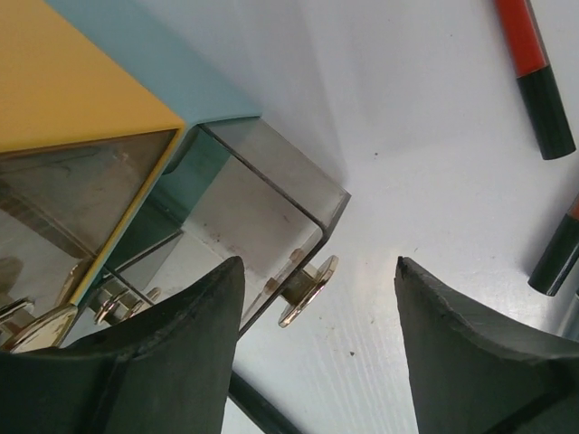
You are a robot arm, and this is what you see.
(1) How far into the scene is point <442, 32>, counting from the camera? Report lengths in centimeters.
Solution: Approximately 16.5 cm.
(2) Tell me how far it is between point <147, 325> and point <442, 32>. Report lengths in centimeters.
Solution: About 16.4 cm apart.
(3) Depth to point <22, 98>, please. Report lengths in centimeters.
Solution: It's 8.7 cm away.
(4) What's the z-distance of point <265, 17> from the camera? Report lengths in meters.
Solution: I'd say 0.186 m.
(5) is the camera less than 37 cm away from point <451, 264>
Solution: Yes
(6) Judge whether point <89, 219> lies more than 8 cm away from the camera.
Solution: Yes
